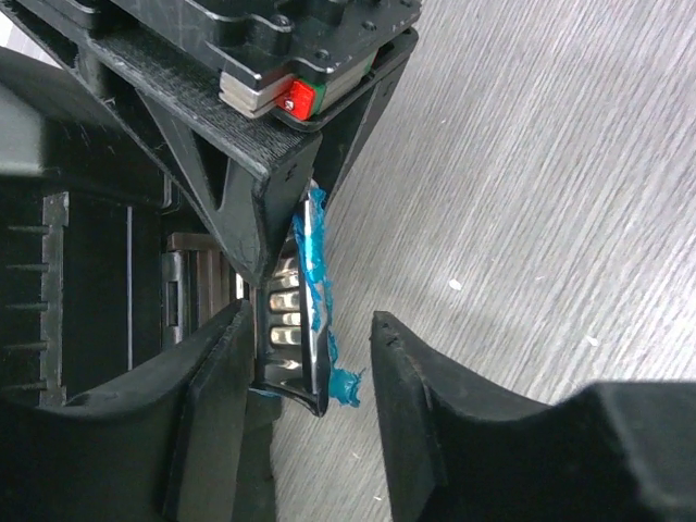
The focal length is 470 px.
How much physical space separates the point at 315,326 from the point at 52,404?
0.089 m

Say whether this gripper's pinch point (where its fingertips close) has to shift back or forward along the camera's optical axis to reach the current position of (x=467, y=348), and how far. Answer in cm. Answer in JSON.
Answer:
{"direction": "forward", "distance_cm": 7.5}

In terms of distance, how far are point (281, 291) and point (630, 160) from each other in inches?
6.16

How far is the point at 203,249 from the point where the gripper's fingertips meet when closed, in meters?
0.060

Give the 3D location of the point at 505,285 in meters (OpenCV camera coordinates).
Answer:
(0.071, 0.011, 0.219)

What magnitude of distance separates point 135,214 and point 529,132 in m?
0.174

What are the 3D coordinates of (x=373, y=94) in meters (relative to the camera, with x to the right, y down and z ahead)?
(0.007, -0.046, 0.129)

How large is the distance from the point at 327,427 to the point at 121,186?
0.163m

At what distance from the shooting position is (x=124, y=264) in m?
0.163

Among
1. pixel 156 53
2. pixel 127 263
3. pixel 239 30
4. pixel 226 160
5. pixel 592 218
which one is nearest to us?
pixel 239 30

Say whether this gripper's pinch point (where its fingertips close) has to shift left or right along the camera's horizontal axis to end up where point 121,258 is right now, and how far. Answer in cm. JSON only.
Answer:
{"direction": "left", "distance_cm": 6.9}

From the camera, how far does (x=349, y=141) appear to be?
14.1 centimetres

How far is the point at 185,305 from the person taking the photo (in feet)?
0.572

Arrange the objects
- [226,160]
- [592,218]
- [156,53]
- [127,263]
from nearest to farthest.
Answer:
[156,53] < [226,160] < [127,263] < [592,218]

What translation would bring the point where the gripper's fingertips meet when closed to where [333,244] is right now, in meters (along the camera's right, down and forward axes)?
(0.004, -0.028, 0.111)

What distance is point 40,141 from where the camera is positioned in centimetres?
13.9

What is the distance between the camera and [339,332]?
0.254 m

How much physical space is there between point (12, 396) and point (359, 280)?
0.527 ft

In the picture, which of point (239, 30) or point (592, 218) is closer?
point (239, 30)

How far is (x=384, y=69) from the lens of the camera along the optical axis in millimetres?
122

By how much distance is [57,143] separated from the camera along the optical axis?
0.468 ft

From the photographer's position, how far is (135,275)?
166mm

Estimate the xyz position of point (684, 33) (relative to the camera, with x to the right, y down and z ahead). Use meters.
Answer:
(0.136, -0.092, 0.196)

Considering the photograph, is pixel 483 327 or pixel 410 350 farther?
pixel 483 327

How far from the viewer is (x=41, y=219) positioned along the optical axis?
15.2 centimetres

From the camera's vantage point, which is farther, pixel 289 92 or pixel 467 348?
pixel 467 348

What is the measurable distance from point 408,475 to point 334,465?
6.66 inches
